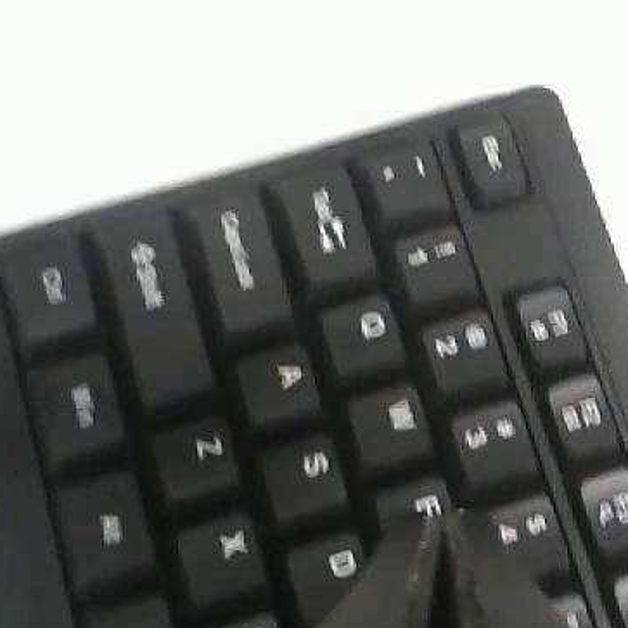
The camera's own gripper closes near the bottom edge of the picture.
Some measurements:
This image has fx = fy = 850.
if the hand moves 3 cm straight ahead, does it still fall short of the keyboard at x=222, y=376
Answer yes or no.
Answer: yes
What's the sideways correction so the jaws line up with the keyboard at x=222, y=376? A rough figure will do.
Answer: left 4 cm
